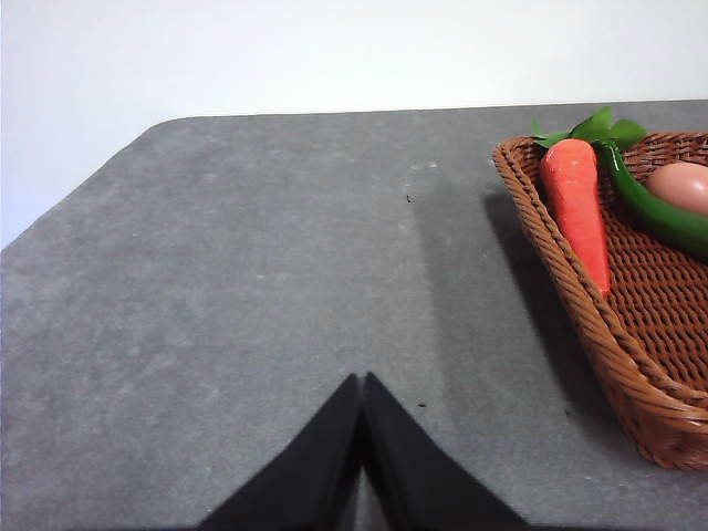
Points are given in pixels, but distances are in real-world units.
The distance of point (438, 60) from point (653, 222) is about 400 mm.
The actual distance between point (439, 172) and point (177, 93) is close to 401 mm.
Along the camera's viewing axis, point (178, 34) is 654 mm out.
Between point (438, 60) and point (653, 222), the one that comes first in depth is point (653, 222).
In camera coordinates, point (177, 93) has a depth of 694 mm.
Of point (284, 378) and point (439, 172), the one with the larger depth is point (439, 172).
From the viewpoint of this photo, point (74, 449) is 253 mm away.
